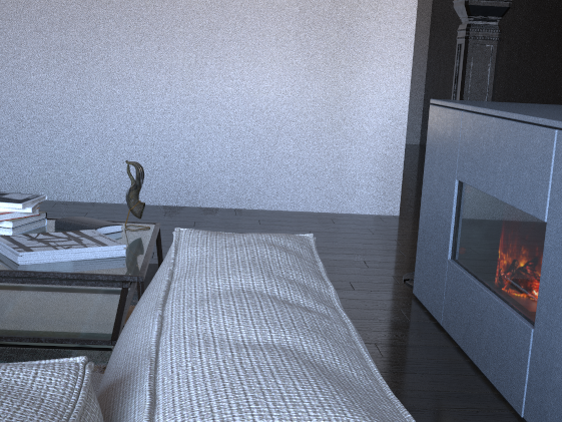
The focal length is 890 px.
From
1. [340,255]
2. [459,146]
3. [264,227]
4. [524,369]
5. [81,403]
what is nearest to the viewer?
[81,403]

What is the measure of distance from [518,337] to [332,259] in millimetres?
1979

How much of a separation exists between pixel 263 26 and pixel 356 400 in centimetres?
509

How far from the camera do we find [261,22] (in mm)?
5694

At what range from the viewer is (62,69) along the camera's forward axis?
564cm

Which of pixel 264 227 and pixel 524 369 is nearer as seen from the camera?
pixel 524 369

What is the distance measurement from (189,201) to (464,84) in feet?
8.01

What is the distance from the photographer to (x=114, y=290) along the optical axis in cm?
289

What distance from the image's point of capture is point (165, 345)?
39.0 inches

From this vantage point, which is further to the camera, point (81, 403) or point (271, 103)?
point (271, 103)

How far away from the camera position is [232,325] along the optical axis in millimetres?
1006

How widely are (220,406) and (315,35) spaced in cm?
515

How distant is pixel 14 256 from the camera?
2293mm

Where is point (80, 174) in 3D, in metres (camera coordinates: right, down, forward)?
(-1.31, -0.24, 5.76)

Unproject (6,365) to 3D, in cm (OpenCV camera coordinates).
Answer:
(-27, 15, 85)

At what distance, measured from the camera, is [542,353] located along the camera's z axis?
7.86ft

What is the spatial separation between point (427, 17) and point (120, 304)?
9995 mm

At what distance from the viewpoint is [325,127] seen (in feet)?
19.2

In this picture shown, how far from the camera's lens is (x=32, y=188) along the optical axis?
575 cm

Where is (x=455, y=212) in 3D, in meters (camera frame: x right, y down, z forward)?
(0.64, 0.00, 3.30)

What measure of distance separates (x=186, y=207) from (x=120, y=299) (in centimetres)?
354

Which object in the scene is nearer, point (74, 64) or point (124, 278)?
point (124, 278)

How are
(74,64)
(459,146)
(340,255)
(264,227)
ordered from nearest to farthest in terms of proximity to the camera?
(459,146) < (340,255) < (264,227) < (74,64)
